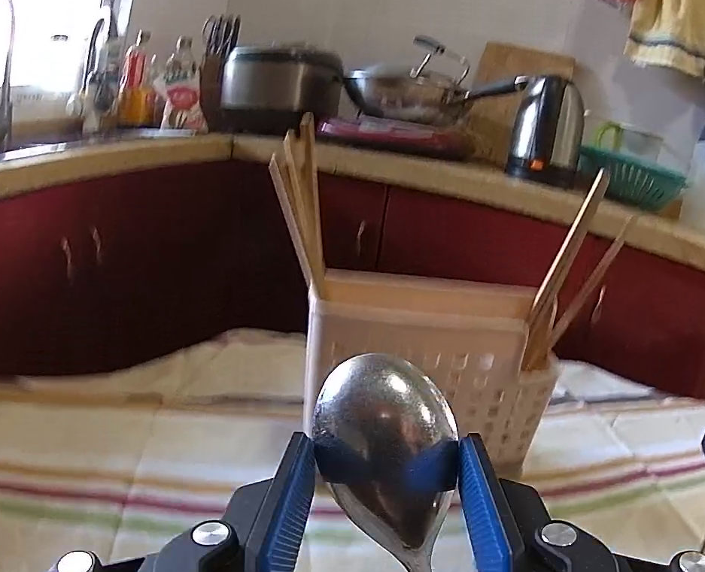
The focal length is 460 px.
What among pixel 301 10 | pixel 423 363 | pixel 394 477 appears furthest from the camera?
pixel 301 10

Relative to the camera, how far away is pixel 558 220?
0.697m

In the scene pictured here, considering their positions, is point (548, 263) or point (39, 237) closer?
point (39, 237)

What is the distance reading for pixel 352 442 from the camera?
116mm

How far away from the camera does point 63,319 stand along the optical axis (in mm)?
631

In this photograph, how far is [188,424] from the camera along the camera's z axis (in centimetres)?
37.0

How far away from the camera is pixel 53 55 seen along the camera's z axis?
99.6 centimetres

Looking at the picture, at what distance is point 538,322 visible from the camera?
34.6cm

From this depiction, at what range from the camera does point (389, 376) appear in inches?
5.09

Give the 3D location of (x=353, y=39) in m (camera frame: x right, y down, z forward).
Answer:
(-0.010, -0.797, 1.345)

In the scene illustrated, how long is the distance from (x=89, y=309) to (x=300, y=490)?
72.0 cm

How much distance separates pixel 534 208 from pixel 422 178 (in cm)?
19.7

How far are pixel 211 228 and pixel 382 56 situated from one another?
2.624 feet

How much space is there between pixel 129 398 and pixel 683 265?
0.805m

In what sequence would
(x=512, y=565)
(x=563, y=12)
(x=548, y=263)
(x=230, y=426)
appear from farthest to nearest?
(x=563, y=12), (x=548, y=263), (x=230, y=426), (x=512, y=565)

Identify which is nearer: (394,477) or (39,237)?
(394,477)

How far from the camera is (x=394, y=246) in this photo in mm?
846

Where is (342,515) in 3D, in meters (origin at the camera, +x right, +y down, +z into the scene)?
(-0.009, 0.161, 0.300)

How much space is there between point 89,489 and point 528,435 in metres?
0.345

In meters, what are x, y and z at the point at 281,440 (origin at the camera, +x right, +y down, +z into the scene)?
(-0.060, 0.127, 0.367)

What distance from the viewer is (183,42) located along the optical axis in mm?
1118

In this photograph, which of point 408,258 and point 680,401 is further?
point 408,258

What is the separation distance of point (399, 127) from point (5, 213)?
2.446 ft
